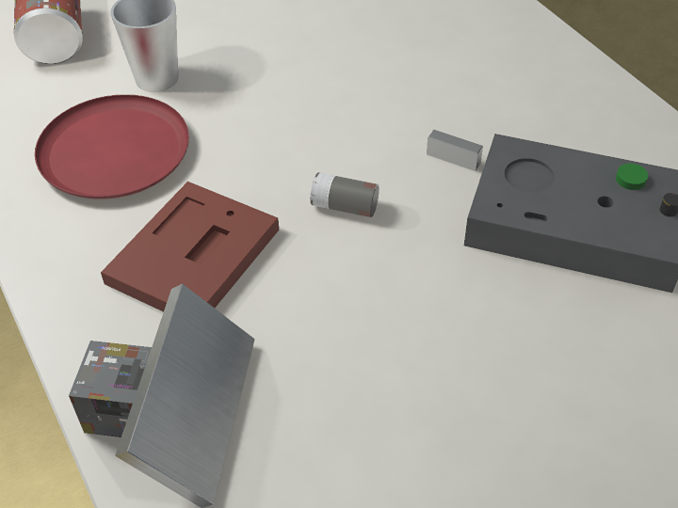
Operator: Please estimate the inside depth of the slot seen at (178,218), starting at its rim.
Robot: 0.004 m.
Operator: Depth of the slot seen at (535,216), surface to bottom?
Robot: 0.007 m.
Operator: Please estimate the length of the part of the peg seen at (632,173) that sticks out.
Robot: 0.008 m.
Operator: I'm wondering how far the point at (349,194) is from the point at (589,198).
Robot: 0.224 m.
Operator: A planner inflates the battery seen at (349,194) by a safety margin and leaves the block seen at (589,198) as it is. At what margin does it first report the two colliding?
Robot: 0.092 m.
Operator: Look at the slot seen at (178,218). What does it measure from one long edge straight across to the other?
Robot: 0.022 m.
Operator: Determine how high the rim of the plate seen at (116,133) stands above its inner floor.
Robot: 0.011 m.
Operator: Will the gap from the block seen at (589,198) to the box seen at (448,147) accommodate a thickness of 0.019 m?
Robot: No.
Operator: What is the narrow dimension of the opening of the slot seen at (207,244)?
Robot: 0.019 m.
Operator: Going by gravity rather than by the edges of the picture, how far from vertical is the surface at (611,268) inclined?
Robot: 0°.
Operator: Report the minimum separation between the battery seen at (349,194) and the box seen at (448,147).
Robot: 0.084 m.
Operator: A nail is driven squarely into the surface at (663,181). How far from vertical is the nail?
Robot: 0°.
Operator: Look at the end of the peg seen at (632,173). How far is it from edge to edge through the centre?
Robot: 0.028 m.
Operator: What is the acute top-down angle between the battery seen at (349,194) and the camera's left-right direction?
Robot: 17°.
